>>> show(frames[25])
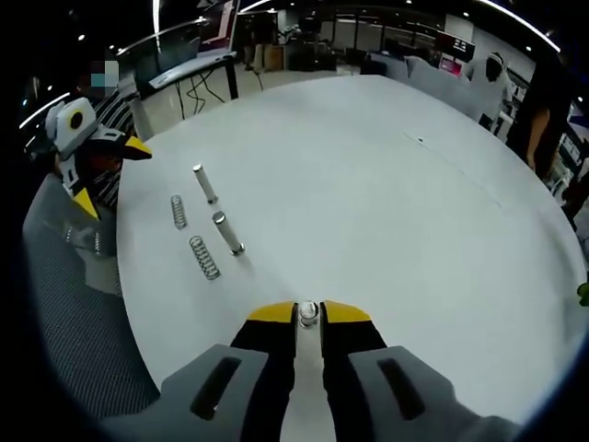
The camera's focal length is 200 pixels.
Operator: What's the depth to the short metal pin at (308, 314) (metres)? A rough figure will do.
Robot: 0.12 m
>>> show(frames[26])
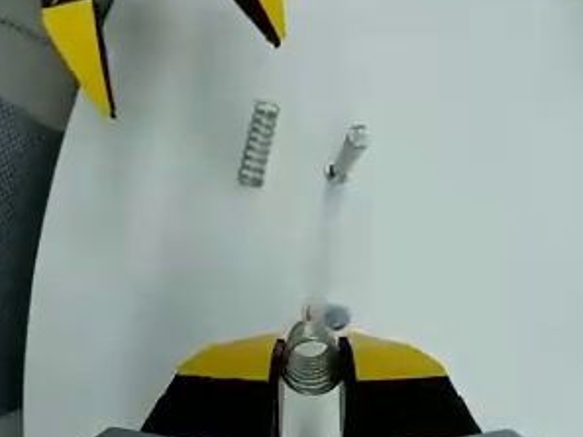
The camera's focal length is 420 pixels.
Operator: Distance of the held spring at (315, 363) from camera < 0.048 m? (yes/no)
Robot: no
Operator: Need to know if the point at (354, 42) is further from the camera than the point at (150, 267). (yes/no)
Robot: yes
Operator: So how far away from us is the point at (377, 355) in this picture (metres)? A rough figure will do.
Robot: 0.10 m
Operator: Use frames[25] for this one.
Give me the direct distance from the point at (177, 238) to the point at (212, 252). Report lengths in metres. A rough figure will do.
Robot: 0.06 m
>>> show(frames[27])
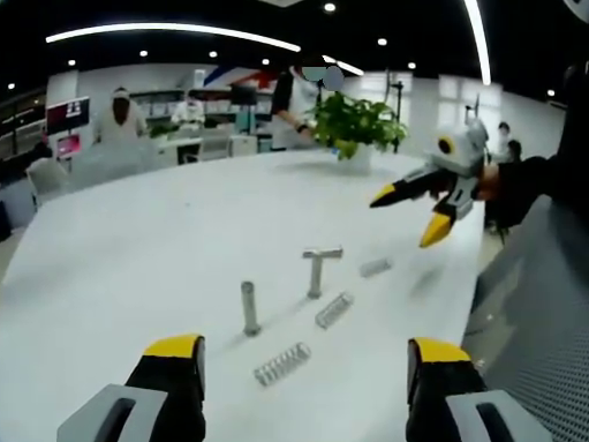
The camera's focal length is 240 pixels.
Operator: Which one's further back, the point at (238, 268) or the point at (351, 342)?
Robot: the point at (238, 268)
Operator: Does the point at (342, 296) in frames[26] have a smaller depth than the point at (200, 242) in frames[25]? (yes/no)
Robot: no
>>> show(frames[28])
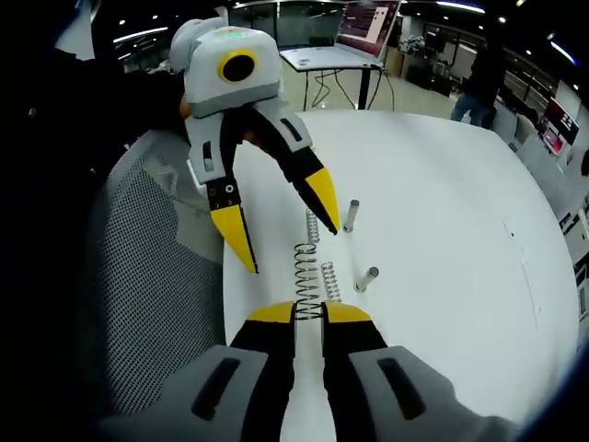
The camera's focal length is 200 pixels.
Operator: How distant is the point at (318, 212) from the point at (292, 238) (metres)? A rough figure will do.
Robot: 0.13 m
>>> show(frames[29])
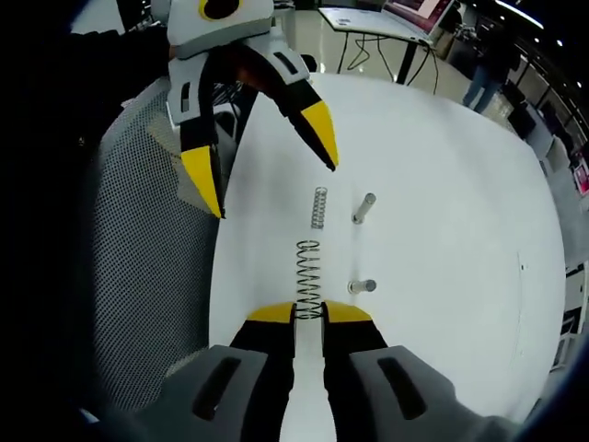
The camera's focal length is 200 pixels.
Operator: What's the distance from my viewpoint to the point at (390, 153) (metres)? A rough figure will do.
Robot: 0.29 m
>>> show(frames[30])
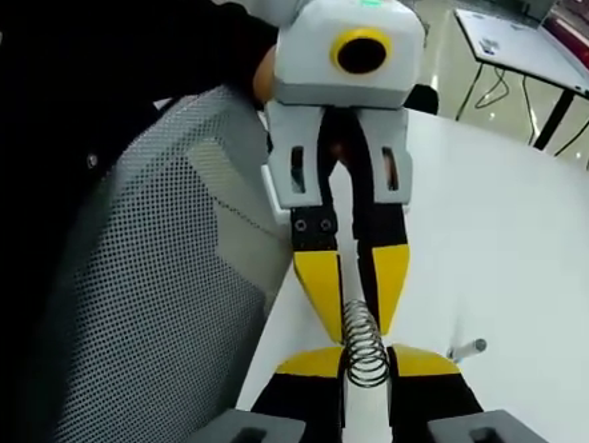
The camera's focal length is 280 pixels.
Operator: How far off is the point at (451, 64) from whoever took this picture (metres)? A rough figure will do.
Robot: 1.94 m
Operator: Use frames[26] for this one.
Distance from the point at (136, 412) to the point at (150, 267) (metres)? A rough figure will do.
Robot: 0.09 m
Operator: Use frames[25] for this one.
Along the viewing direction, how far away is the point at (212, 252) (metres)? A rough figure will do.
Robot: 0.20 m
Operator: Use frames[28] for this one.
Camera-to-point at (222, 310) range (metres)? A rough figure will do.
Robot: 0.25 m
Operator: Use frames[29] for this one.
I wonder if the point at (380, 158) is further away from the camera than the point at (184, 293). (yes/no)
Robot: yes
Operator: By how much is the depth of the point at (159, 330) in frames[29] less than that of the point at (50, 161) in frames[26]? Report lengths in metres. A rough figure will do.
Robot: 0.12 m
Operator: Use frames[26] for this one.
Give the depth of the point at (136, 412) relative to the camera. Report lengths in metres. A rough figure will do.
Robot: 0.21 m
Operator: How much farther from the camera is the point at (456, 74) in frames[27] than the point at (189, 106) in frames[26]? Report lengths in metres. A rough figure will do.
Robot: 3.11 m
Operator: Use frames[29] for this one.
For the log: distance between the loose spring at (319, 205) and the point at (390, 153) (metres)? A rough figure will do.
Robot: 0.16 m
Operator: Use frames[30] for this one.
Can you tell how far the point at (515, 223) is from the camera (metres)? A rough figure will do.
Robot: 0.29 m
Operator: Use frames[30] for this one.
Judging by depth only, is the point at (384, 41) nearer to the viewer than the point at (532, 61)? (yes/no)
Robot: yes
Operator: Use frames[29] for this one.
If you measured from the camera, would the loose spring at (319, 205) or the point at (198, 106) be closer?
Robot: the point at (198, 106)
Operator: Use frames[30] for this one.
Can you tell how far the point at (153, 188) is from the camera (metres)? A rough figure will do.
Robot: 0.20 m
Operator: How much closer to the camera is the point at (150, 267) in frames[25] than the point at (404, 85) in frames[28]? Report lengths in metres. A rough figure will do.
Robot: 2.73 m
